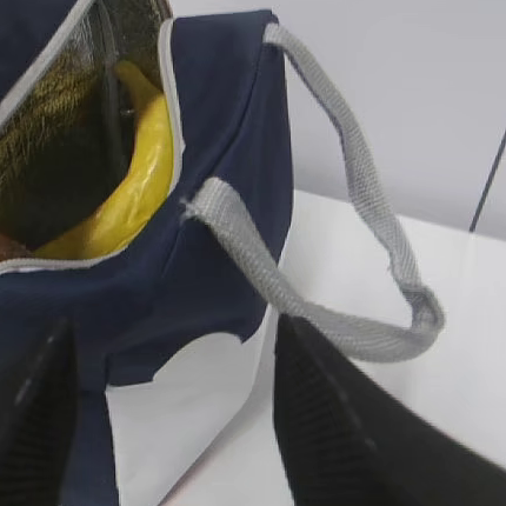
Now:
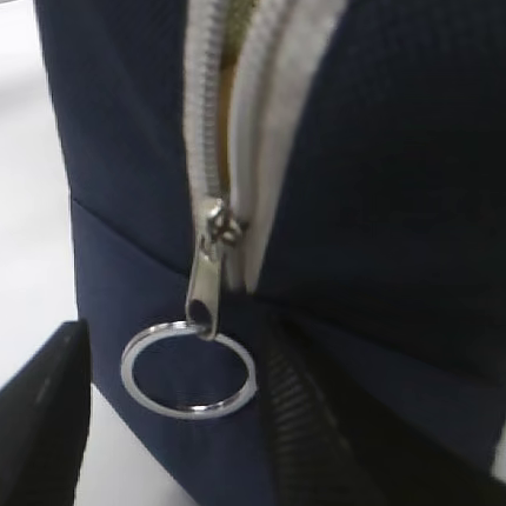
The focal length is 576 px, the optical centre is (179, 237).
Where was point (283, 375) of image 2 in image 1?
on the gripper
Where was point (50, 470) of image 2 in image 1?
on the gripper
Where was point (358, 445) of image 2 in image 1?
on the gripper
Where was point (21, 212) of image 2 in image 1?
out of view
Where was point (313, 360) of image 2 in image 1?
on the gripper
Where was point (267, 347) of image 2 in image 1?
on the gripper
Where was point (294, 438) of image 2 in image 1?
on the gripper
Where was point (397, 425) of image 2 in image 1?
on the gripper
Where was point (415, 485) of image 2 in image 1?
on the gripper
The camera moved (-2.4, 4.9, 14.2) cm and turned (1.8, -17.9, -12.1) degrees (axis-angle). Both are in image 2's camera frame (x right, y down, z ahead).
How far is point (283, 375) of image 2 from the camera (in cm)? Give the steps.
Match in image 1: it moves with the camera, so can't triangulate
Depth ≈ 10.0 cm
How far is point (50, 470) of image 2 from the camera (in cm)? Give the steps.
Match in image 1: it moves with the camera, so can't triangulate
Depth ≈ 8.9 cm
